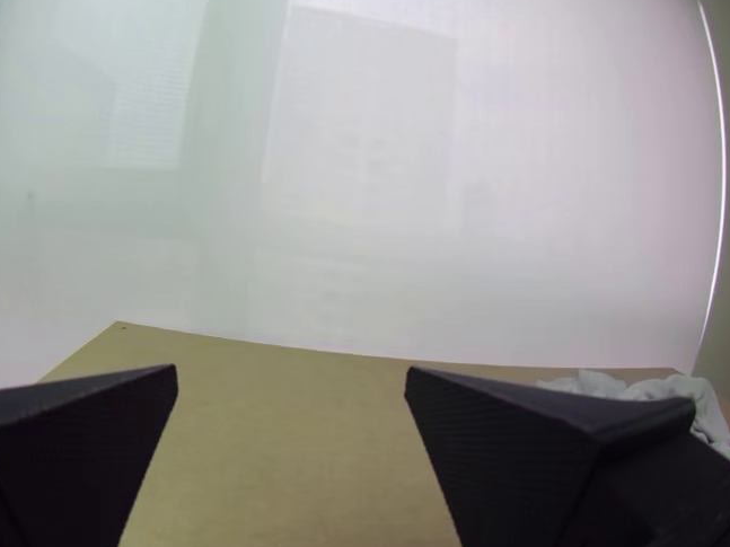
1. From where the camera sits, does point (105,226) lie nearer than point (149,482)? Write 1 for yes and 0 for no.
0
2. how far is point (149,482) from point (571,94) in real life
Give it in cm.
84.5
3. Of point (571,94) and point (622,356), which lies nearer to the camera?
point (571,94)
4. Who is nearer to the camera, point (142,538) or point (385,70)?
point (142,538)
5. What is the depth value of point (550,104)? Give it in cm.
60.9
